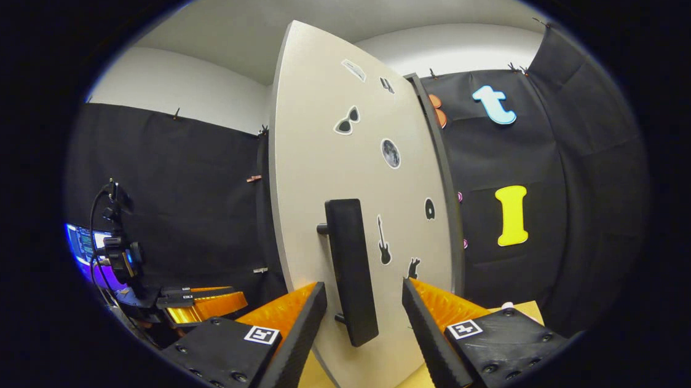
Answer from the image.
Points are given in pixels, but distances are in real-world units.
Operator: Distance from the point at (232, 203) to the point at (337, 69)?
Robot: The distance is about 42.3 inches.
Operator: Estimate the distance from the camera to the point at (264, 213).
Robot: Depth: 42.5 inches.
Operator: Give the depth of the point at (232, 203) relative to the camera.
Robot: The depth is 40.4 inches.
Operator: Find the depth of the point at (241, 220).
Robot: Roughly 40.0 inches from the viewpoint.
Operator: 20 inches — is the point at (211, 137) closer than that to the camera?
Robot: No.
